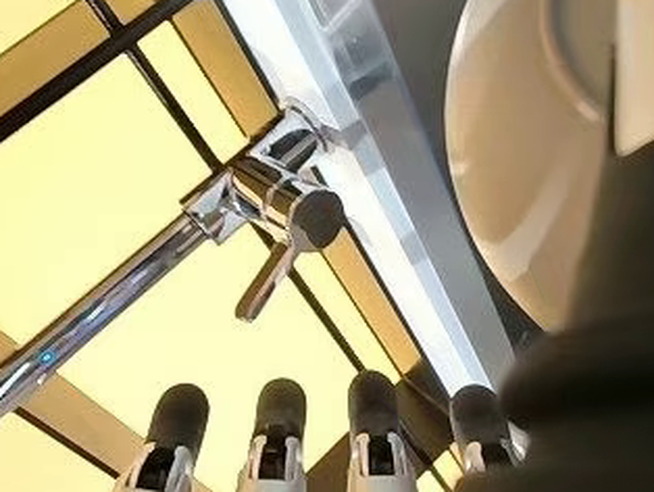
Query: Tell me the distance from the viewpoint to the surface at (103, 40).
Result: 0.394 meters
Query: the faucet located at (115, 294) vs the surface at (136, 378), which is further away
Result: the surface at (136, 378)
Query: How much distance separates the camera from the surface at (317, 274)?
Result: 0.617 meters
